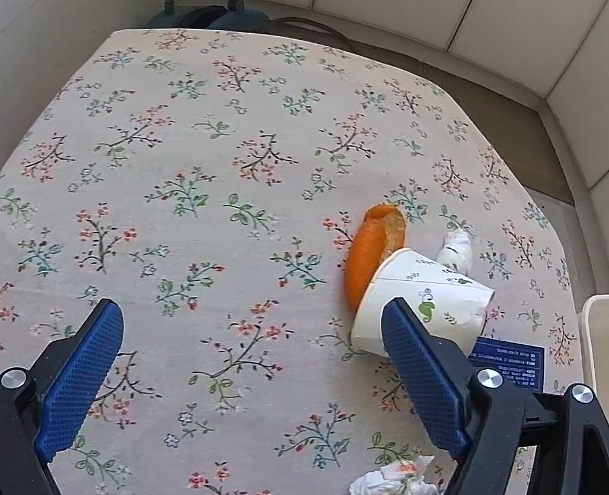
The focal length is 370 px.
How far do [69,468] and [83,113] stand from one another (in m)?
0.316

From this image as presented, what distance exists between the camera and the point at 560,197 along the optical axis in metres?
0.835

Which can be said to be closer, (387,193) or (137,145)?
(137,145)

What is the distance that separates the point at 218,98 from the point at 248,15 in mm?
492

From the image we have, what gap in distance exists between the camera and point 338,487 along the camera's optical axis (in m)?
0.209

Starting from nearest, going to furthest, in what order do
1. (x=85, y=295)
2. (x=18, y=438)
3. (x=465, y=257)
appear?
(x=18, y=438) < (x=85, y=295) < (x=465, y=257)

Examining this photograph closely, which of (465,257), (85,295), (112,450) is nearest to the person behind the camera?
(112,450)

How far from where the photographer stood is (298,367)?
0.243m

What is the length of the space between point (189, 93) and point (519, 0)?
36.40 inches

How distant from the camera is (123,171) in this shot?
275 mm

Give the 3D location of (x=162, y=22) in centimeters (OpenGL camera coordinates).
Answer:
(-30.7, 49.9, -66.0)

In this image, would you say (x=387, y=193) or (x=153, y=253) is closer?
(x=153, y=253)

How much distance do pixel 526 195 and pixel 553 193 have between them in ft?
1.964

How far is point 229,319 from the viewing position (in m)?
0.247

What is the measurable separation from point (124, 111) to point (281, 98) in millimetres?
159

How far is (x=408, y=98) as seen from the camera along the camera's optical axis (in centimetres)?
39.8

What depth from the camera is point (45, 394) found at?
62 mm

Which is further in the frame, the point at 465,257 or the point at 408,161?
the point at 408,161

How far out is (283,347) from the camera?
0.247m

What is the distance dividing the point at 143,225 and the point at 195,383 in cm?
12.6

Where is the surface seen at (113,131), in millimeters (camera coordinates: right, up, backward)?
(-174, 105, -291)

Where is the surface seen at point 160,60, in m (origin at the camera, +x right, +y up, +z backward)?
(-0.155, 0.206, -0.343)

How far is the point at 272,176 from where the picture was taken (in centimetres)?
30.5
